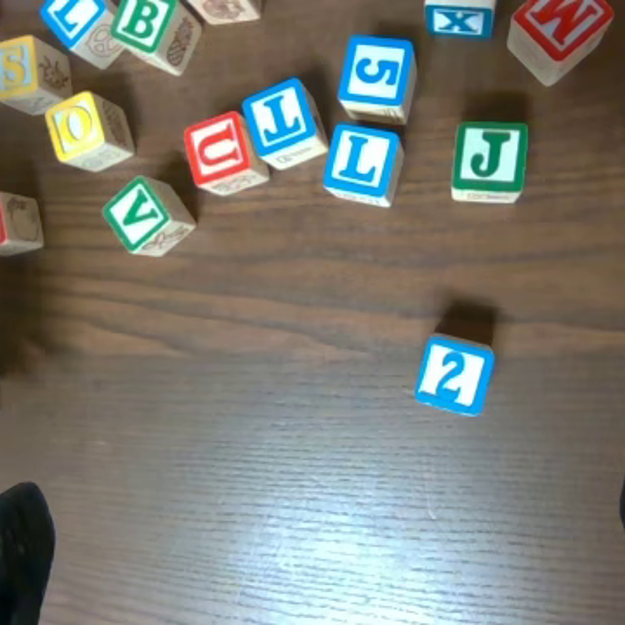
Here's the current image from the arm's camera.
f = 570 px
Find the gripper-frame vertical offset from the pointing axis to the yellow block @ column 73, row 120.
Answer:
Up by 4.0 cm.
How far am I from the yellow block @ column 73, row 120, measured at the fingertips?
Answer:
Around 27.0 cm.
